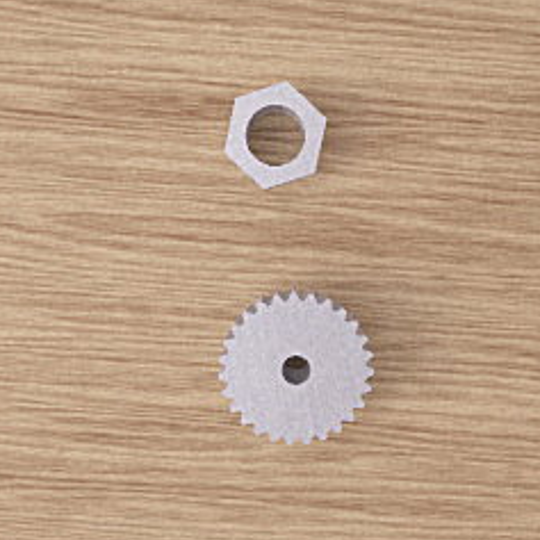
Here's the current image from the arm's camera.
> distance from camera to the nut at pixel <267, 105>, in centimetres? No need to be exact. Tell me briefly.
The z-distance from the camera to the nut at pixel <267, 105> is 20 centimetres.
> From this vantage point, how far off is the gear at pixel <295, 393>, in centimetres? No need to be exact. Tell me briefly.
The gear at pixel <295, 393> is at a depth of 20 centimetres.
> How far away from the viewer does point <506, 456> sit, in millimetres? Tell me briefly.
Relative to the camera, point <506, 456> sits at a depth of 221 millimetres.
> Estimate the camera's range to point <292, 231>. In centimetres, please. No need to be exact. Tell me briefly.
The depth of point <292, 231> is 22 centimetres.
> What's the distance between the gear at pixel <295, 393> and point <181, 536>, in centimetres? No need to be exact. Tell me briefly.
Straight-line distance, the gear at pixel <295, 393> to point <181, 536>: 7 centimetres.
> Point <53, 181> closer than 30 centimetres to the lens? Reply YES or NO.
YES
